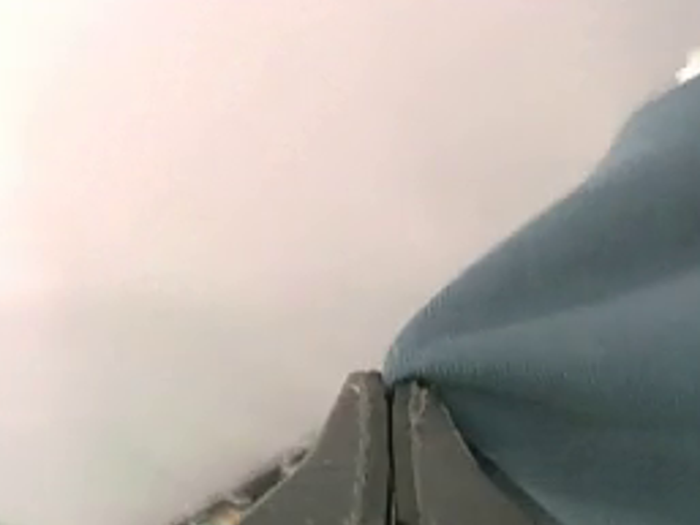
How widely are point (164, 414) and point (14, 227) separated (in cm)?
28.6

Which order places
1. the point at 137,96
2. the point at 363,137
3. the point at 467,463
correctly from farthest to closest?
the point at 363,137 > the point at 137,96 > the point at 467,463

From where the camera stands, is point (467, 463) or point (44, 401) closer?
point (467, 463)

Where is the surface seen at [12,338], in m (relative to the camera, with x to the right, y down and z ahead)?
(-0.264, 0.060, 0.849)

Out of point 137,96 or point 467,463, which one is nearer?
point 467,463

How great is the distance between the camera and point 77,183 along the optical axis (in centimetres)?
70.9

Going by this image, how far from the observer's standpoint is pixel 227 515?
108.2 centimetres

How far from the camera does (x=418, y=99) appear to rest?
67.3 centimetres

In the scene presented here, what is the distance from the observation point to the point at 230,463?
105.7 centimetres

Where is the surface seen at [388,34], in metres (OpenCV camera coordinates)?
(0.023, -0.135, 0.629)

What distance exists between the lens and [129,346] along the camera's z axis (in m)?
0.874

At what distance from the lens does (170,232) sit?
0.759 meters

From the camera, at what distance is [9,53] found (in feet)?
2.025

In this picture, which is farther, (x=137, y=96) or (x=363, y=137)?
(x=363, y=137)

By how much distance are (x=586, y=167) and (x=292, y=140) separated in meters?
0.207

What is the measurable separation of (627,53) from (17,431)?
0.630m

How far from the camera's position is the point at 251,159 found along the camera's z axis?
705 millimetres

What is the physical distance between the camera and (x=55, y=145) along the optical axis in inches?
26.74

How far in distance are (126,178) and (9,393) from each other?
0.297 metres

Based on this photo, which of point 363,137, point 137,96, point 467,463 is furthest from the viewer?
point 363,137

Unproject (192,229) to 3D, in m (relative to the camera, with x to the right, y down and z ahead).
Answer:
(-0.110, -0.023, 0.758)

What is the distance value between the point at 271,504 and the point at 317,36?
550 millimetres

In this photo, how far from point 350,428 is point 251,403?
33.85 inches
